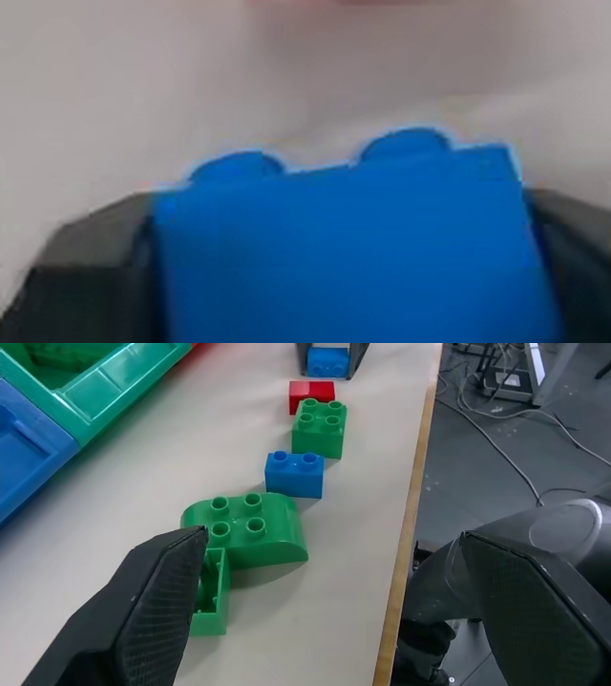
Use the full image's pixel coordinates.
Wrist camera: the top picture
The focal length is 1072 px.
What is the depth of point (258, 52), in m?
0.12
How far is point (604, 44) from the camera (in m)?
0.12
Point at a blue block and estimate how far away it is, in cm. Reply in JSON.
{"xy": [358, 284], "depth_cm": 8.4}
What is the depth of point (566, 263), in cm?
8.2
